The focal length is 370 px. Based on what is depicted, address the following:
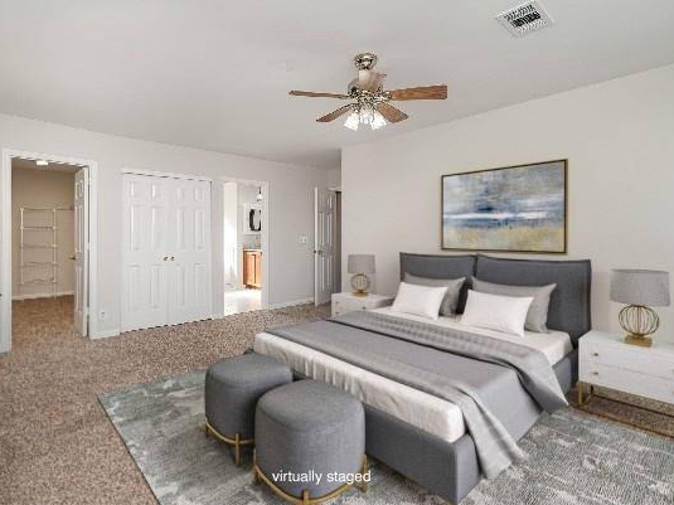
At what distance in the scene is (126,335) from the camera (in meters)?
4.52

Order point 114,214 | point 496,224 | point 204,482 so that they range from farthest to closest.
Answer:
point 114,214, point 496,224, point 204,482

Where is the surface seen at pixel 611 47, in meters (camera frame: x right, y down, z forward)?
(1.89, -1.42, 2.63)

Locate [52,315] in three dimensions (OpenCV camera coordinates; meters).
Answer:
(-4.50, 1.00, 5.63)

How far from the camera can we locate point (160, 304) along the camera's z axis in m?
5.01

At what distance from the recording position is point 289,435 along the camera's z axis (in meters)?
1.61

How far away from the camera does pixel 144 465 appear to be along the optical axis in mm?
1986

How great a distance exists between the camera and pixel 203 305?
5.45 m

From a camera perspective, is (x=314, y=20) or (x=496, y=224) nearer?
(x=314, y=20)

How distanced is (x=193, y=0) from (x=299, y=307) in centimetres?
489

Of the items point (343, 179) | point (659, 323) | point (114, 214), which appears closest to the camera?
point (659, 323)

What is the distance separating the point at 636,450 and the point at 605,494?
0.60m

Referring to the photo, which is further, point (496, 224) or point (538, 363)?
point (496, 224)

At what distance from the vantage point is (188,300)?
529 cm

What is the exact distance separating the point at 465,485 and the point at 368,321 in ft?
5.35

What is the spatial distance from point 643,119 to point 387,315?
2591 mm

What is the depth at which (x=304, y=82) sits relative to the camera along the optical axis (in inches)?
120

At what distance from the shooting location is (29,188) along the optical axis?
706 cm

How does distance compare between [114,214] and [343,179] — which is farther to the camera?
[343,179]

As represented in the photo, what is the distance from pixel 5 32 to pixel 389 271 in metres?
4.17

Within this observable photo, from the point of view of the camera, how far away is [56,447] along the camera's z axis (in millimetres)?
2139

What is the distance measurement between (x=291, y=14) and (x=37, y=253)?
7.83m

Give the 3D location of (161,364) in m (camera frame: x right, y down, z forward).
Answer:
(-1.72, 1.10, 3.53)
